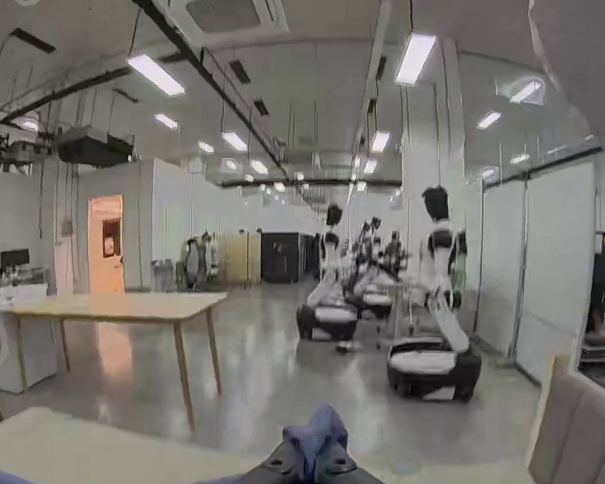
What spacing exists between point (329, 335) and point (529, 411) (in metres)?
2.287

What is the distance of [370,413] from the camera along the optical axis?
1956mm

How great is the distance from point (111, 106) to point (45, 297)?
6616 mm

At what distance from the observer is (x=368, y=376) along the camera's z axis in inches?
101.60

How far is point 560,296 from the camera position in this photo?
79.25 inches

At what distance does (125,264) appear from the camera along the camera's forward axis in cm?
680.8

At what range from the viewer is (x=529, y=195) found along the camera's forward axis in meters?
2.575

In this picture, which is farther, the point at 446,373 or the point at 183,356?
the point at 446,373

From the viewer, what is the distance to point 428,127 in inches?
216.97

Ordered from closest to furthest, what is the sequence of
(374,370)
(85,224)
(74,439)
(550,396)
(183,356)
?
(550,396)
(74,439)
(183,356)
(374,370)
(85,224)

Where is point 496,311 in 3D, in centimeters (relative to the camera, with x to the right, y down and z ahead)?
(211.5, 67.7, 311.7)

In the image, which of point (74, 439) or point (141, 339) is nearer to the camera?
point (74, 439)

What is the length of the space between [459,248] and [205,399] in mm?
2186

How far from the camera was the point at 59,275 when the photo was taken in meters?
6.377

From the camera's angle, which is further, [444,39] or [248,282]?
[248,282]

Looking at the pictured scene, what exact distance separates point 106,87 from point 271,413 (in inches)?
326.63

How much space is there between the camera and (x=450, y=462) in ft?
4.361

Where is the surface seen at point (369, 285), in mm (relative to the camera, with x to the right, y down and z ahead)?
(1068, 679, 5116)

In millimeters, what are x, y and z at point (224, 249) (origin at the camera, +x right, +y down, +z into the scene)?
(-1898, 143, 7888)

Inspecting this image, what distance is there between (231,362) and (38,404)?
1842 mm

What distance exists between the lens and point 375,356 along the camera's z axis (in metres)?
3.068

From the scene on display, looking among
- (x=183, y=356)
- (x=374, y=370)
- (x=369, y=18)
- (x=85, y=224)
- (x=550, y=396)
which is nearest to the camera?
(x=550, y=396)

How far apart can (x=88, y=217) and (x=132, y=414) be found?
6642 mm
